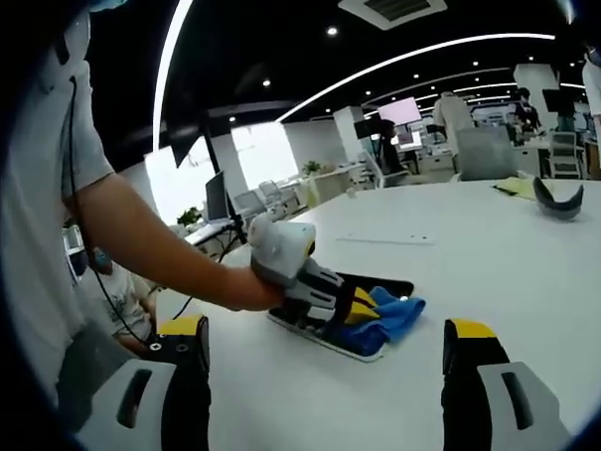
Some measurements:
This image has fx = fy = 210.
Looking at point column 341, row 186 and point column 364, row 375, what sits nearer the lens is point column 364, row 375.
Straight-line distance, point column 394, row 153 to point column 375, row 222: 1.77 meters.
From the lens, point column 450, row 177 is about 1.92 meters away.
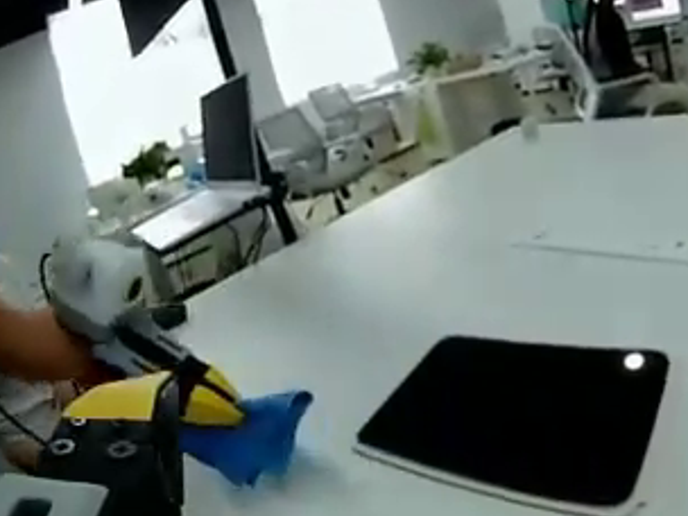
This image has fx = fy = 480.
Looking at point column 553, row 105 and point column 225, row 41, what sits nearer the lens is point column 225, row 41.
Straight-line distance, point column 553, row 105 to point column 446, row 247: 4.31 meters.
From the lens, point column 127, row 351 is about 0.36 meters away.
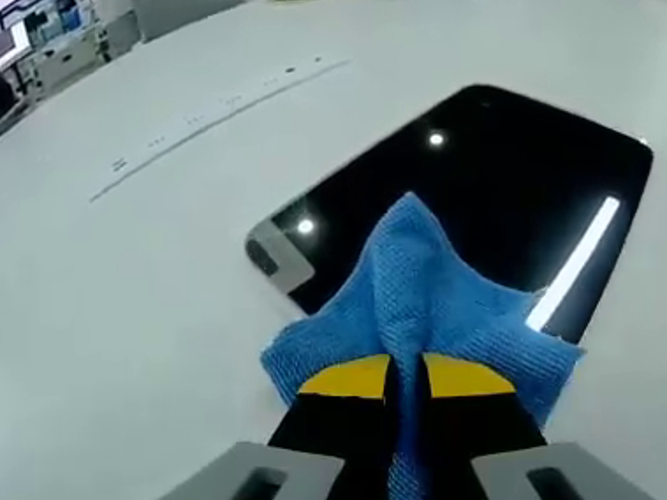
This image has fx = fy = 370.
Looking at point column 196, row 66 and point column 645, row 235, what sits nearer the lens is point column 645, row 235.
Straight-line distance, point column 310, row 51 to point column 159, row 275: 0.32 meters.
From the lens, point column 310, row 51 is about 0.39 meters away.
